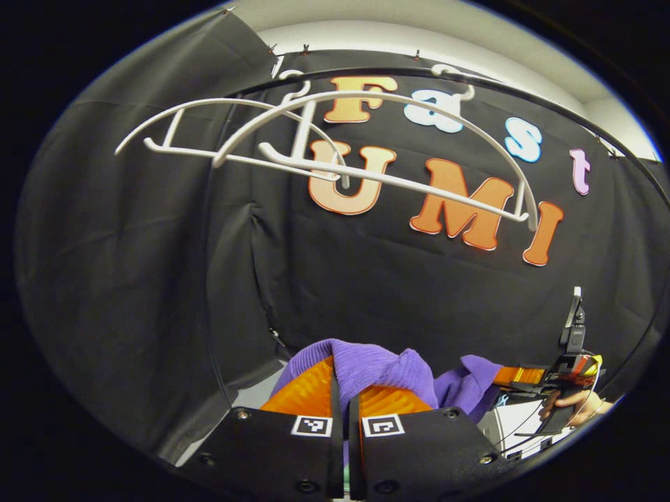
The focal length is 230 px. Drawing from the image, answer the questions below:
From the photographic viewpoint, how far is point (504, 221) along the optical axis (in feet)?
2.167

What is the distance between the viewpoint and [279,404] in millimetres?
76

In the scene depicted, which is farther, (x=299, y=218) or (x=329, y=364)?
(x=299, y=218)

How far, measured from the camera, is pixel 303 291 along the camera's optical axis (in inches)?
38.49

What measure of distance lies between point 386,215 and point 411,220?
0.299ft

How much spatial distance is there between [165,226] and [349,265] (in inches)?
26.65

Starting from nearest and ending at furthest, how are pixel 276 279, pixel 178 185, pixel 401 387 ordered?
pixel 401 387 < pixel 178 185 < pixel 276 279

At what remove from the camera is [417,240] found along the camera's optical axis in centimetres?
77.0

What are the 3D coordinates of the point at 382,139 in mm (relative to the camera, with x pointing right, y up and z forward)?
(165, 459, 698)

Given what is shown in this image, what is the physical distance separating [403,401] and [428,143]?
83.9 cm

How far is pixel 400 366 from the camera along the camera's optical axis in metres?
0.104

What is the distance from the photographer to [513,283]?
0.697m

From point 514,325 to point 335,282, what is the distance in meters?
0.873

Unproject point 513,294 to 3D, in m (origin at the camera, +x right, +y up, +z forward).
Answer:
(0.750, -0.208, 0.703)

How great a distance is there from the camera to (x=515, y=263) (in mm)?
680

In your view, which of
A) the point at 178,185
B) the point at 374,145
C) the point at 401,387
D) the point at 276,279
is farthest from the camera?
the point at 276,279

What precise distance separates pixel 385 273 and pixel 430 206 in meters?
0.337

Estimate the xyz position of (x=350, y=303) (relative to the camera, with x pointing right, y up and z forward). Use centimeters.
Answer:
(6.2, -25.3, 91.8)

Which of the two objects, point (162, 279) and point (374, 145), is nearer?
point (162, 279)

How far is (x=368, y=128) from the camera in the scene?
0.699 metres

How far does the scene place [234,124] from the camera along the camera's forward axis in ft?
2.159

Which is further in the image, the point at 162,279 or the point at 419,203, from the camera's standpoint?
the point at 419,203

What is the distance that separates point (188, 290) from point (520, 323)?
1379mm
